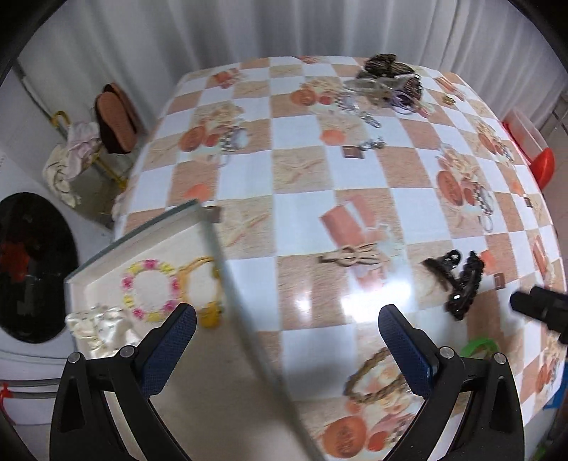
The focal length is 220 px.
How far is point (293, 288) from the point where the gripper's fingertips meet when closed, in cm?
6.0

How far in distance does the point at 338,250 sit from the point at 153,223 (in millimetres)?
178

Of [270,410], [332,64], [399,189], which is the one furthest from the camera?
[332,64]

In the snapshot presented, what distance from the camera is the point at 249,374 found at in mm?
160

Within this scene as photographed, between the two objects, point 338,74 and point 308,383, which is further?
point 338,74

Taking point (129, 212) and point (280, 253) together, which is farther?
point (129, 212)

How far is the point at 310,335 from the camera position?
174mm

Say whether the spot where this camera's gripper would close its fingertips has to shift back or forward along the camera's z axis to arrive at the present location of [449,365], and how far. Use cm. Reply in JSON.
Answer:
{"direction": "back", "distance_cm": 7.8}

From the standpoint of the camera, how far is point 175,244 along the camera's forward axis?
204 millimetres

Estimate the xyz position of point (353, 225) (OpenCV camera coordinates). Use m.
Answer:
(0.065, -0.017, 0.206)

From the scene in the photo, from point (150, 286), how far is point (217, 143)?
0.194 meters

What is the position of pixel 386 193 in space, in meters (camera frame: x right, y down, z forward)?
(0.109, -0.054, 0.218)

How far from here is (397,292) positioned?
7.12 inches

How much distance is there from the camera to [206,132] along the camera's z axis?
0.268 meters

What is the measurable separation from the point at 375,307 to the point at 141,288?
0.229 metres

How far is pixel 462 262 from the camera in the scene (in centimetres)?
18.3

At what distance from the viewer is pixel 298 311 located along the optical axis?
18.2 cm

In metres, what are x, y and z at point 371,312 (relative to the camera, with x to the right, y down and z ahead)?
(0.075, 0.062, 0.176)

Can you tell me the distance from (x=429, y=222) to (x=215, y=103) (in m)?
0.357

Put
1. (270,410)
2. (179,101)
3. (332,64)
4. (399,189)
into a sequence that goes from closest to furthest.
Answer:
1. (270,410)
2. (399,189)
3. (179,101)
4. (332,64)

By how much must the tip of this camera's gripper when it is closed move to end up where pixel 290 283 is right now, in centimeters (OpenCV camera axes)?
(0.3, 0.1, 6.0)

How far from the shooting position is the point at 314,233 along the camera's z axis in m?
0.206

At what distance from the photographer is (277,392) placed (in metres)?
0.154

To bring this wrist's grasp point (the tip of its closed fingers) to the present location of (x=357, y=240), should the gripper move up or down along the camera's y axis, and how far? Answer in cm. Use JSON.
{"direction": "up", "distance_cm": 3.7}

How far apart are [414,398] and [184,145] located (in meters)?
0.406

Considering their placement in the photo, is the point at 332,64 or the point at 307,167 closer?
the point at 307,167

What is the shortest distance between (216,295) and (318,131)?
9.03 inches
